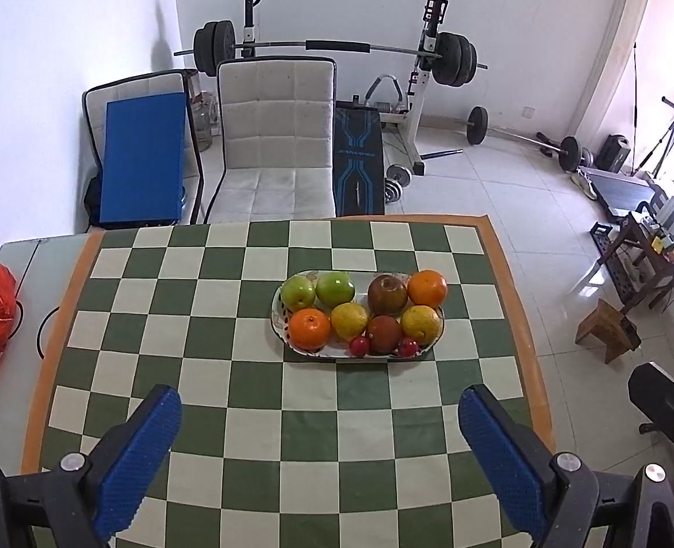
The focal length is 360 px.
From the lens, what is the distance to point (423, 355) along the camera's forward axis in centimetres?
55.2

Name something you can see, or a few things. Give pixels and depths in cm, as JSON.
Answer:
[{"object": "small wooden stool", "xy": [606, 330], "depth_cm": 127.9}, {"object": "barbell rack", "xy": [339, 47], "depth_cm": 161.8}, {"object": "white chair", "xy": [278, 142], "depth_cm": 120.6}, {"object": "oval white plate", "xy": [310, 353], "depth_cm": 51.5}, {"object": "green-and-white checked tablecloth", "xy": [292, 448], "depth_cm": 44.8}]

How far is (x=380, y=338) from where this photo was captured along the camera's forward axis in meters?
0.506

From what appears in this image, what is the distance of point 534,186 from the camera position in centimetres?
214.3

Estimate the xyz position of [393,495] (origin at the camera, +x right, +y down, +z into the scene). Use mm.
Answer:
(82, 304, 417)

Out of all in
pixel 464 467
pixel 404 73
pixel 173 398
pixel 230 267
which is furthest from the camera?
pixel 404 73

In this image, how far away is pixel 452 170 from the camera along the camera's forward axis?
2.122 m

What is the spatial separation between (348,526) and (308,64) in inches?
47.46

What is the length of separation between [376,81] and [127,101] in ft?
5.166

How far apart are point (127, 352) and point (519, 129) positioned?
2.970 metres

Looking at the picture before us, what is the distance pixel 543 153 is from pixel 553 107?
41.3 cm

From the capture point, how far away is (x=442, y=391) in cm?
51.6

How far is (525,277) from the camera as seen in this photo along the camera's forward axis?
1.638 m

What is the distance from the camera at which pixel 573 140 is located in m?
2.170

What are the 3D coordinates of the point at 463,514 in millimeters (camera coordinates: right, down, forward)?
(187, 342, 400)

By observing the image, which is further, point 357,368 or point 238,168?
point 238,168

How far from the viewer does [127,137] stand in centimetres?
96.7

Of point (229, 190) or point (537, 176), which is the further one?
point (537, 176)
